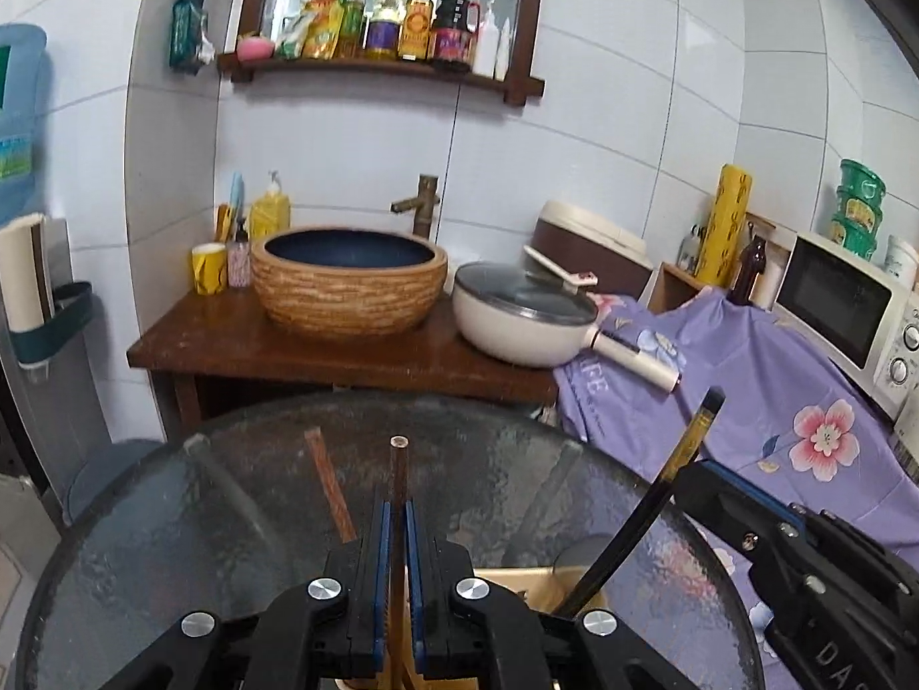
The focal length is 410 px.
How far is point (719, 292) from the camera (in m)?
0.780
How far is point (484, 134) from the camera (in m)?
0.827
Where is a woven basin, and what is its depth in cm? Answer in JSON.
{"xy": [324, 281], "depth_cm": 60.9}
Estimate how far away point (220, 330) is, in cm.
71.8
